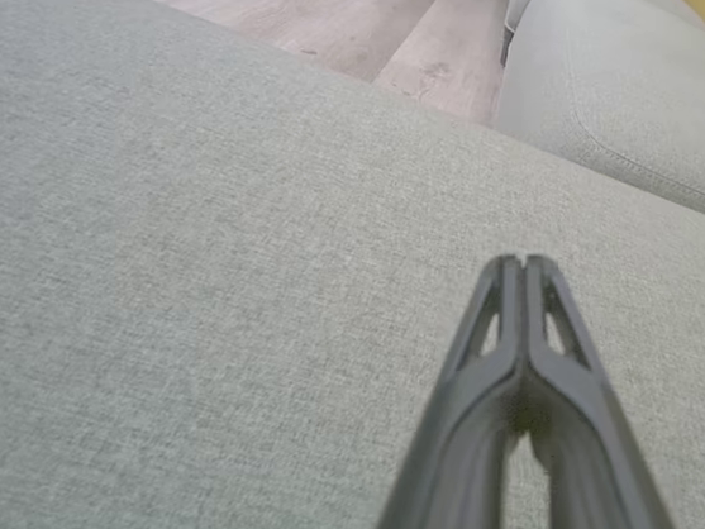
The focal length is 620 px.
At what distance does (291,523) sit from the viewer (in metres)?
0.164

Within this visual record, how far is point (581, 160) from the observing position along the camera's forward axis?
59.2cm

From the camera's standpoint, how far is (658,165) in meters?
0.563

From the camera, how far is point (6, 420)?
171 mm

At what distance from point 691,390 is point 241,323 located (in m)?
0.172

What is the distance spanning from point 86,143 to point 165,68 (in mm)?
89

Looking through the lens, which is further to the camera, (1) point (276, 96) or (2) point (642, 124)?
(2) point (642, 124)

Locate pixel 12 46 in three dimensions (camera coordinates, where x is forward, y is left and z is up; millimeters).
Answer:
(317, 152, 100)

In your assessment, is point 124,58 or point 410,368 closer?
point 410,368

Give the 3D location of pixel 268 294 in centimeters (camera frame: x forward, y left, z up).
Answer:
(22.1, 2.7, -0.9)

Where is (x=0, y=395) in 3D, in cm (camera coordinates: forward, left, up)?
(17.5, 8.3, -3.1)

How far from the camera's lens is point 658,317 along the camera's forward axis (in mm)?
263

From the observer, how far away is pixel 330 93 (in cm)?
37.5

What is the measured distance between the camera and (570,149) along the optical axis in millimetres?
599

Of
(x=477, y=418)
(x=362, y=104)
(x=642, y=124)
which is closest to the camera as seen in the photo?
(x=477, y=418)

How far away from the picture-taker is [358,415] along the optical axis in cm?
19.1

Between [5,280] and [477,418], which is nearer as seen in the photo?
[477,418]

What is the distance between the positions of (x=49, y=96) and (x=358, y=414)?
194mm

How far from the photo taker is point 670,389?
228mm

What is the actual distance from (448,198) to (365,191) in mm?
44

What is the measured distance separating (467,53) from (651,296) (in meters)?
1.570

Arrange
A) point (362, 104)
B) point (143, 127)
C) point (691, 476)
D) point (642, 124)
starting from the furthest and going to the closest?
point (642, 124), point (362, 104), point (143, 127), point (691, 476)

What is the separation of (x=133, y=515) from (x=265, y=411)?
40mm
